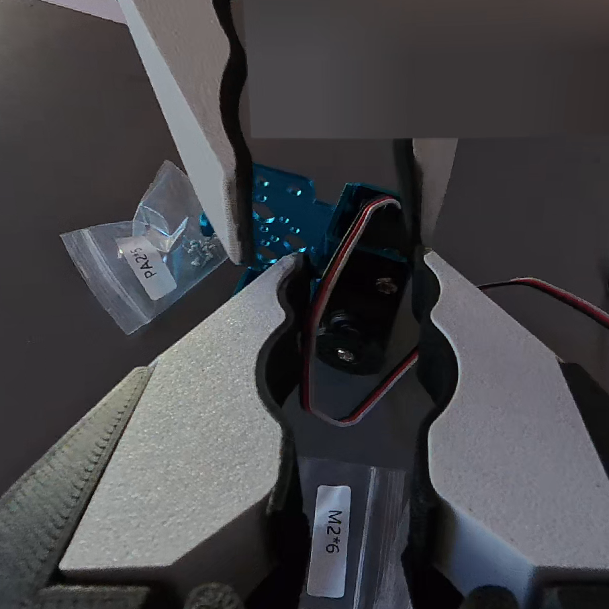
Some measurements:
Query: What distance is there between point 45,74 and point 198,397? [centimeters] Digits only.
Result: 24.2
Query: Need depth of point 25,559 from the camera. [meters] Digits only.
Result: 0.069
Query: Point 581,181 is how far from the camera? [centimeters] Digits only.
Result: 24.0
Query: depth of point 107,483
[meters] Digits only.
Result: 0.078
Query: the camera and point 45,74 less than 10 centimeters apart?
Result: No.
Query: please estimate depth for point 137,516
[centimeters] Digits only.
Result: 7.2
